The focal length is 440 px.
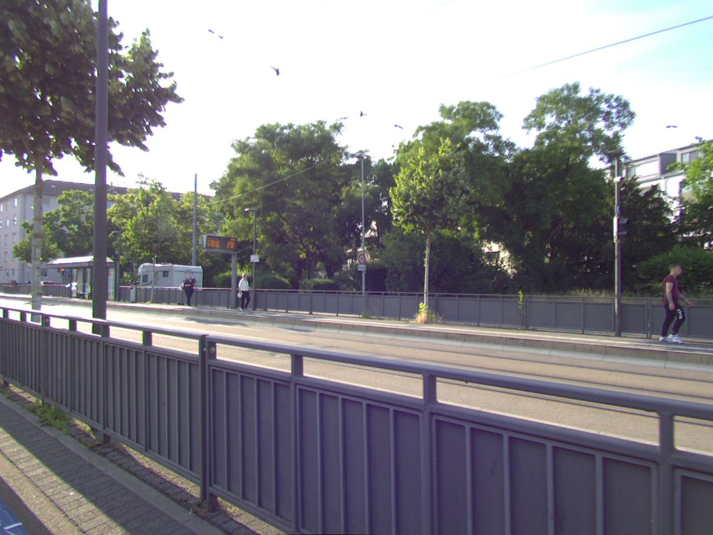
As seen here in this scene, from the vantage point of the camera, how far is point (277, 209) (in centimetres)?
2765

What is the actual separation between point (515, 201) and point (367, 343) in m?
15.4

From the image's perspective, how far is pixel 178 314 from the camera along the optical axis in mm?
19207

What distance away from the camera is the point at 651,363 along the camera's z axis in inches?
345

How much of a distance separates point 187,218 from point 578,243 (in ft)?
116

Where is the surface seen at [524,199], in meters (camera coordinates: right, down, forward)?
(8.56, -3.40, 23.30)

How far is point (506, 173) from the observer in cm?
2477

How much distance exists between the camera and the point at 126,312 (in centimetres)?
2218

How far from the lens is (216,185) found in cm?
3322

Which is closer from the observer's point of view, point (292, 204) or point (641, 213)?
point (641, 213)

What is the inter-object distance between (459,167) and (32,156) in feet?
37.0

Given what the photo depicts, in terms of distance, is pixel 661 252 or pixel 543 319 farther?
pixel 661 252

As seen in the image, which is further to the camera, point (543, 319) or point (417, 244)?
point (417, 244)

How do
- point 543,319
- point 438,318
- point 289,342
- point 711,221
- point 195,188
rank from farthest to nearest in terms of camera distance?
1. point 195,188
2. point 711,221
3. point 438,318
4. point 543,319
5. point 289,342

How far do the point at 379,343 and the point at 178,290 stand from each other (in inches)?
589

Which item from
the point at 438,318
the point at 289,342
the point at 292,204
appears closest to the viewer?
the point at 289,342

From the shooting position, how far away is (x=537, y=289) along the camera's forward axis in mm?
26392

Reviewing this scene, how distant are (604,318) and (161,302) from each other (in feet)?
73.7

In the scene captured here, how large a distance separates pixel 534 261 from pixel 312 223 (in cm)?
1322

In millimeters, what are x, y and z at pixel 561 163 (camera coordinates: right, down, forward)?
(10319, -5086, 23122)

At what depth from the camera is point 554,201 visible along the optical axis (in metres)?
22.5

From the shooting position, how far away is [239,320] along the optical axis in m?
16.6

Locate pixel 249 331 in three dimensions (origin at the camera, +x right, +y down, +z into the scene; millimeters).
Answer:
(-3508, 2056, 14381)
